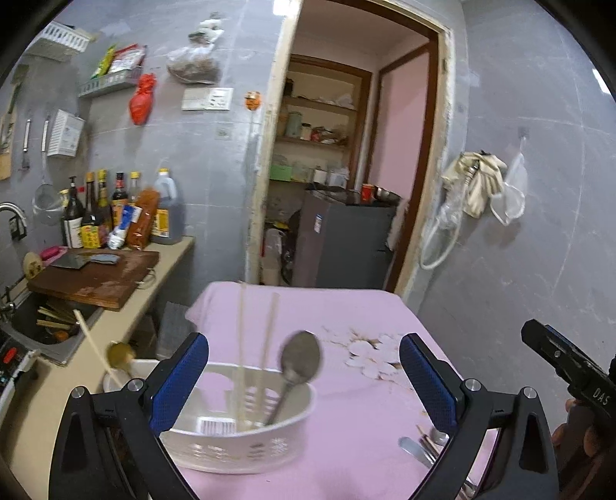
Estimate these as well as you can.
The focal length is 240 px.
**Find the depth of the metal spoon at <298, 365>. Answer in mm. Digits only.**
187

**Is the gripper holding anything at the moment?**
No, nothing visible

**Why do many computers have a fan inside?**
A fan moves air over the hot parts to keep them from overheating.

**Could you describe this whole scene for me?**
This is a kitchen with grey marbled walls, a sink and a counter crowded with bottles on the left. A table with a pink flowered cover stands in the middle, holding a white plastic basket and some utensils. Behind it, an open doorway shows a dark fridge-like appliance and shelves of stored items.

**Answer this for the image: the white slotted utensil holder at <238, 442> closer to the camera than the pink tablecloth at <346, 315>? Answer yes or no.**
yes

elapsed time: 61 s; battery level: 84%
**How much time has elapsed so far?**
61 s

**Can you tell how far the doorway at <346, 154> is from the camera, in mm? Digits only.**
2029

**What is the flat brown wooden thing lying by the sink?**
A cutting board

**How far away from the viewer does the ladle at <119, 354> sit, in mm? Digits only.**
155

